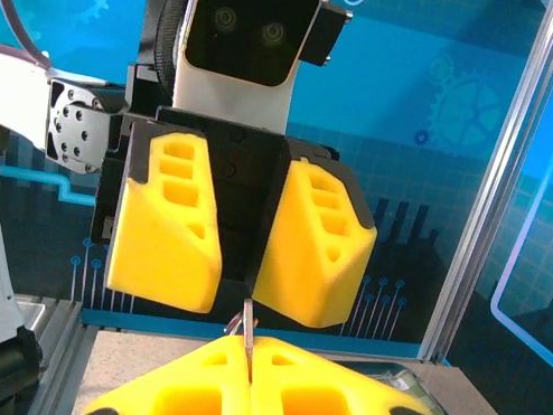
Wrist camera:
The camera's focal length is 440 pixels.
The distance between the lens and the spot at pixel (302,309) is 0.128 metres.
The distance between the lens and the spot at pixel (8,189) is 0.704 metres.
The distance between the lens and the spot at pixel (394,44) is 0.749 metres.
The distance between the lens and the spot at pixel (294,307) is 0.134 metres.
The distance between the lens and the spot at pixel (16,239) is 0.736 metres.
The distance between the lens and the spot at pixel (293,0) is 0.156 metres.
